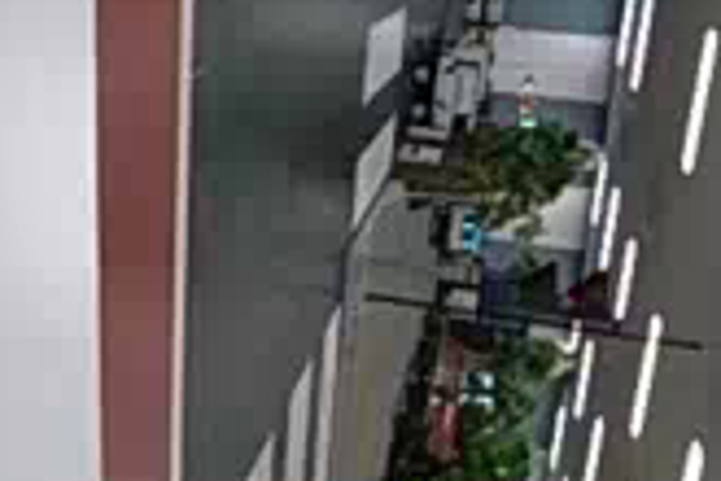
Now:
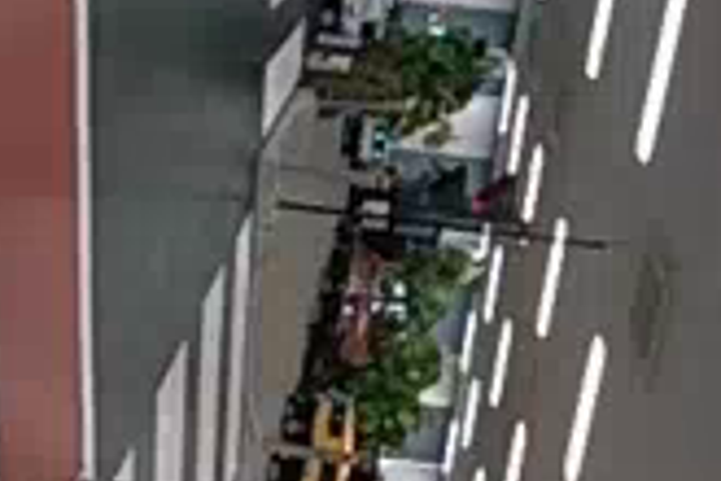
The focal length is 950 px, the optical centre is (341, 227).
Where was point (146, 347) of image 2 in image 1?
[233, 444]
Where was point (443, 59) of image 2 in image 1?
[533, 152]
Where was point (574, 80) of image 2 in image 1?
[668, 176]
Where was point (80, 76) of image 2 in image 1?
[181, 178]
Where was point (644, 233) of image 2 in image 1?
out of view
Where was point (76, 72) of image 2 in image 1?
[177, 173]
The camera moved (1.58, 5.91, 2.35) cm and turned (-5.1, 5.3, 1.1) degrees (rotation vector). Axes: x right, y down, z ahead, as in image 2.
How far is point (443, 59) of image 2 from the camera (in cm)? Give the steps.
In image 1: (533, 152)
Lens distortion: small
Without the rotation = (533, 152) rotated by (5.1, -5.3, -1.1) degrees = (442, 65)
Shift in y = 65 − 59 = 6 px, too small to triangulate
Depth by eye ≈ 942.4 cm
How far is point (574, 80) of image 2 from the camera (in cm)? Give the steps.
In image 1: (668, 176)
Lens distortion: small
Without the rotation = (668, 176) rotated by (5.1, -5.3, -1.1) degrees = (573, 88)
Shift in y = 88 − 80 = 8 px, too small to triangulate
Depth by eye ≈ 940.3 cm
